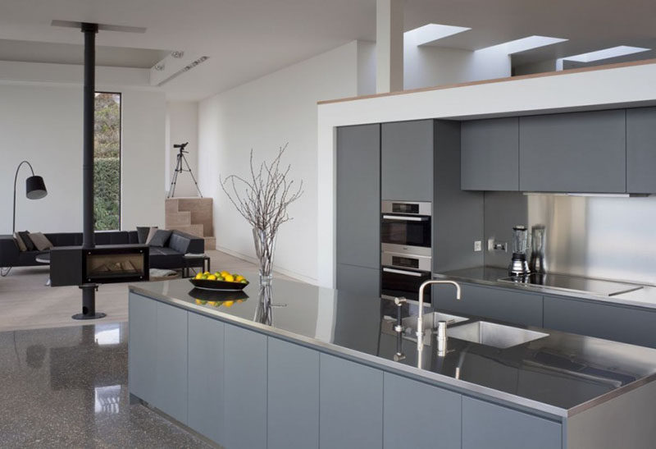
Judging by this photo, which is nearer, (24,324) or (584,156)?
(584,156)

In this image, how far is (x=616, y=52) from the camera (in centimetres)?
950

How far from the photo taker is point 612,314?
13.9ft

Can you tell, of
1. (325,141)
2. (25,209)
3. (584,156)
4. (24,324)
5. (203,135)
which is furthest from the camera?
(203,135)

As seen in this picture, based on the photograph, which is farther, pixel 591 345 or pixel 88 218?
pixel 88 218

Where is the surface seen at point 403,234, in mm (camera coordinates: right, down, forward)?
(620, 80, 5539)

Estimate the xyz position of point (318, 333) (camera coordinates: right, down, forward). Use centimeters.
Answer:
(-4, 52, 321)

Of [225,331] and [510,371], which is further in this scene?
[225,331]

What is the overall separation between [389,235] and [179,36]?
4.16 m

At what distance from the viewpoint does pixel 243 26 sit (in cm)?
767

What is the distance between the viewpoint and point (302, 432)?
10.7 feet

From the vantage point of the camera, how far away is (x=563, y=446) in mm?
2207

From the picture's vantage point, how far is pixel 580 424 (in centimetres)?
223

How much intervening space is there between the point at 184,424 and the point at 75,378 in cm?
165

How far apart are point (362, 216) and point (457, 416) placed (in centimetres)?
353

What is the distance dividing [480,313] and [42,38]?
6.65 m

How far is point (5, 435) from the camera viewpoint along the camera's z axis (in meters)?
4.23

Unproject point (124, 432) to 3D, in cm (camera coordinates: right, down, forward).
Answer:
(-128, 131, 425)

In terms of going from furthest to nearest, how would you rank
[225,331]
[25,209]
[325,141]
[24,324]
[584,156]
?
[25,209] → [24,324] → [325,141] → [584,156] → [225,331]

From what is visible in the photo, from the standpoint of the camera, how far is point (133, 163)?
41.0 feet

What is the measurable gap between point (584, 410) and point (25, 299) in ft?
27.1

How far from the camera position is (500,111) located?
15.3 ft

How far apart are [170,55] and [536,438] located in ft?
31.6
